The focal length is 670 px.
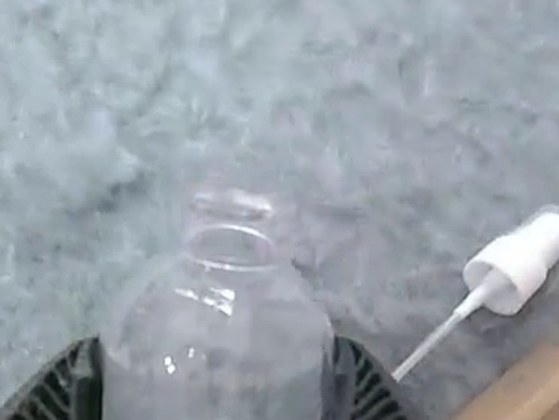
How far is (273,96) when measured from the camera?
0.888 feet

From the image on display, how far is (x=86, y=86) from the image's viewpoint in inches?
10.10

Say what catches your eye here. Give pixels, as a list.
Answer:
- clear bottle (219, 404)

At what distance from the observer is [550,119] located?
29.2cm

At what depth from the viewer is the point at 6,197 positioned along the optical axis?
0.235 metres

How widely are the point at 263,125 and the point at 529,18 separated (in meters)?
0.134

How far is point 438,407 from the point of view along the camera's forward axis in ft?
0.777

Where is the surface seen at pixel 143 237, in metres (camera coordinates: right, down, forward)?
(-0.049, 0.010, 0.239)

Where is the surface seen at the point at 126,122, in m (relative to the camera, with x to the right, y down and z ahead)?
(-0.058, -0.033, 0.254)

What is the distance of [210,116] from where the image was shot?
26.2 centimetres

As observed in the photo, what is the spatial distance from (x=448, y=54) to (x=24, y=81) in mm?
172

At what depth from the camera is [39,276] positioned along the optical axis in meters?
0.228

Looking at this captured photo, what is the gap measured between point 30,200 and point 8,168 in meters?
0.015

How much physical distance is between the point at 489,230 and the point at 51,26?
0.612 feet

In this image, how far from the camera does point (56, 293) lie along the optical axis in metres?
0.227
